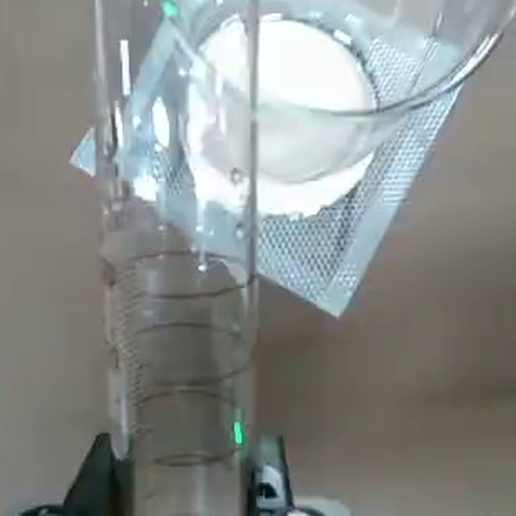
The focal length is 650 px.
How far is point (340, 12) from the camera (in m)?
0.280
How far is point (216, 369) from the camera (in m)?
0.122
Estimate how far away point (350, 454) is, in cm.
39.2
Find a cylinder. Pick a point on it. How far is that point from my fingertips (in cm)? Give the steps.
Where the fingertips would meet: at (191, 468), depth ≈ 15.6 cm
Cylinder: at (176, 123), depth ≈ 11.3 cm
Forward = object depth - fingertip depth = 11.3 - 15.6 = -4.3 cm
Right of the fingertips ≈ 0.0 cm
Down from the fingertips ≈ -7.4 cm
Distance = sqrt(forward^2 + right^2 + down^2) = sqrt((-4.3)^2 + 0.0^2 + (-7.4)^2) = 8.6 cm
